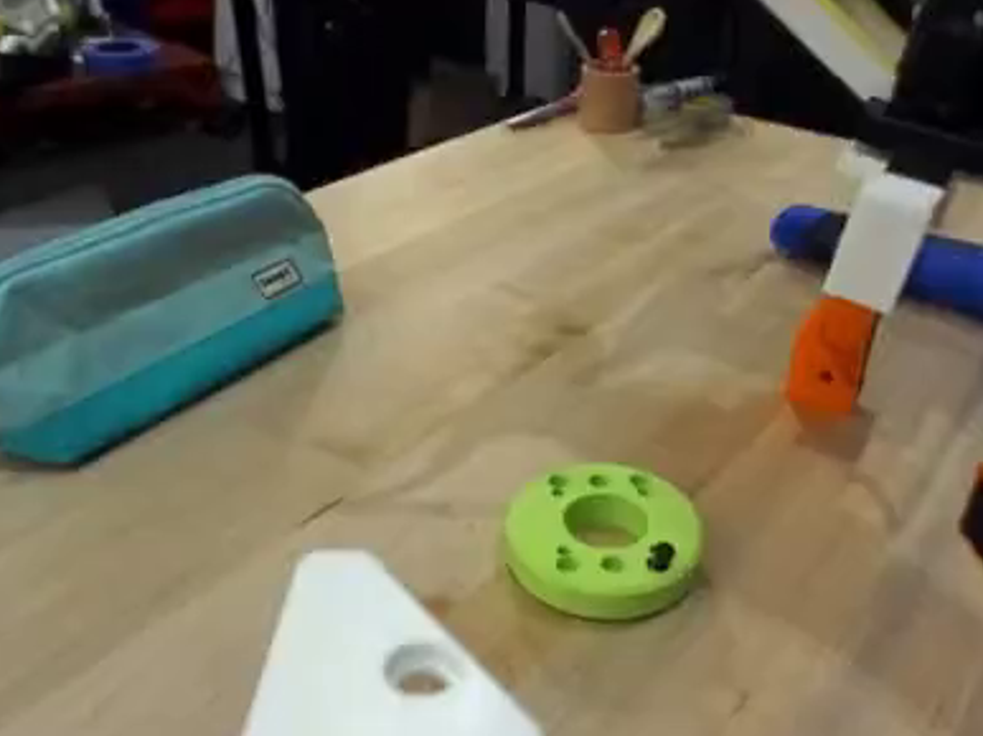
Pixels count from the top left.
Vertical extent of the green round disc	2.1 centimetres.
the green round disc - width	8.5 centimetres.
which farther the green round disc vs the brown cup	The brown cup.
